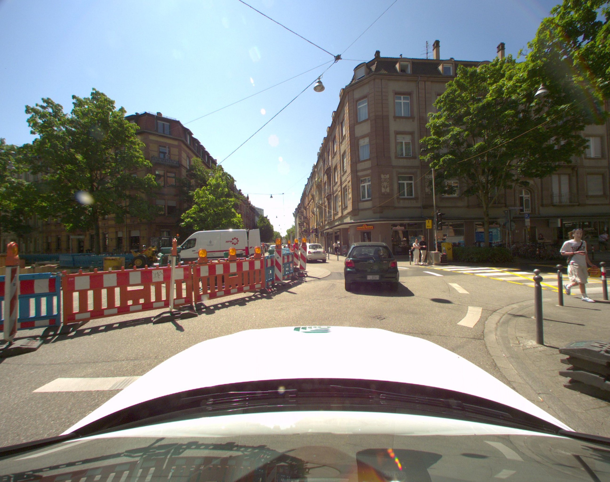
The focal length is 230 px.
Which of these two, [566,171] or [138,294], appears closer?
[138,294]

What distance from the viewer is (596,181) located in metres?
21.3

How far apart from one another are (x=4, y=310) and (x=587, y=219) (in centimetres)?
3650

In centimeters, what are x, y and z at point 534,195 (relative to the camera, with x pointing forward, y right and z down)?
(2086, 2061, -397)

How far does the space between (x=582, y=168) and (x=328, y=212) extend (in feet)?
87.1

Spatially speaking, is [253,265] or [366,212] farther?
[366,212]

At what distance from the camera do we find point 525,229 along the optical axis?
66.6ft

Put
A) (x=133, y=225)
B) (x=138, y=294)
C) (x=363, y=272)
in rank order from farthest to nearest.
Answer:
(x=133, y=225) → (x=138, y=294) → (x=363, y=272)

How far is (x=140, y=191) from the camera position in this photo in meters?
29.3

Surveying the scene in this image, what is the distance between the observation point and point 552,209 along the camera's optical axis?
2067 cm

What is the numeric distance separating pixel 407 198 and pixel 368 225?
3940mm

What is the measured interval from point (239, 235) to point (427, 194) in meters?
16.0

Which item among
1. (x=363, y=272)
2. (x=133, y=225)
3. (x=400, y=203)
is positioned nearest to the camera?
(x=363, y=272)

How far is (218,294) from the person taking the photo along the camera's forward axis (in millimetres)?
5985

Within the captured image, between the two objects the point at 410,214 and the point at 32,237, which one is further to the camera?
the point at 32,237

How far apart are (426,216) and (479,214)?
16.4ft

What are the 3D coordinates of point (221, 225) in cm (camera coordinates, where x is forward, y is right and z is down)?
(2637, -1013, -160)

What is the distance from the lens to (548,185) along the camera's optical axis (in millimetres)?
20597

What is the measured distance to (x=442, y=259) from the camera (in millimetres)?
14394

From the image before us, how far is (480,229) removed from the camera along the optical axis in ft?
75.9

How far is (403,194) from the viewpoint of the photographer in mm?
20026

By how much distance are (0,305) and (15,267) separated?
7.67 meters

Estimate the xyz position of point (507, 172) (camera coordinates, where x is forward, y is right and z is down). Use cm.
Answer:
(1366, 1190, -396)
